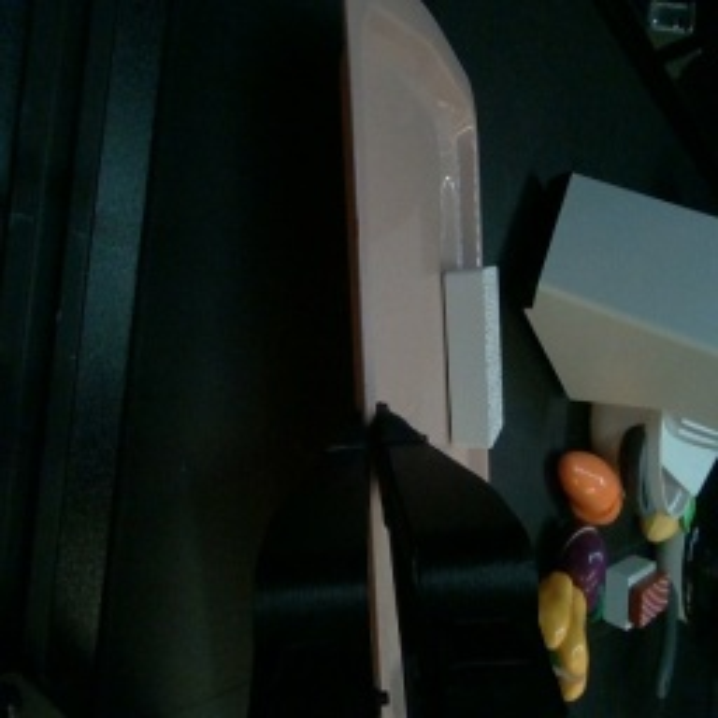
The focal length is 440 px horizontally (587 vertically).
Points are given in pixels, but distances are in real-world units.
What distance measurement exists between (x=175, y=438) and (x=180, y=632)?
5.5 centimetres

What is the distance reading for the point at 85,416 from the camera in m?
0.14

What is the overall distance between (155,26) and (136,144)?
31mm

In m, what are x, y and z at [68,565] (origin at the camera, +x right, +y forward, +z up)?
(-0.093, 0.139, -0.049)

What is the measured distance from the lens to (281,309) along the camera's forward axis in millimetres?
179

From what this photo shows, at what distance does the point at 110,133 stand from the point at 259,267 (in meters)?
0.06

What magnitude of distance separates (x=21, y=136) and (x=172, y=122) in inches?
1.71

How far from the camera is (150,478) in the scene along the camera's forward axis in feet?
0.50

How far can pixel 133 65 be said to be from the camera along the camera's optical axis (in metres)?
0.14

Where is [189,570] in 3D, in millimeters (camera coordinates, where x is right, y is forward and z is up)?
(-64, 163, -58)

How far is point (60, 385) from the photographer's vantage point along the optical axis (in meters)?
0.14

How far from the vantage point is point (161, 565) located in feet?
0.52

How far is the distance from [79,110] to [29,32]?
0.02 m

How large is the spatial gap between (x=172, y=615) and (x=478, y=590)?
0.13 metres

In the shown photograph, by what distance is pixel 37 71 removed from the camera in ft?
0.42

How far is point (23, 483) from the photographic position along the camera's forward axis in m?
0.13

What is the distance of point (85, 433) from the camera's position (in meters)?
0.14

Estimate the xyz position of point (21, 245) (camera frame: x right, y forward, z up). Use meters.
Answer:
(-0.100, 0.128, 0.026)
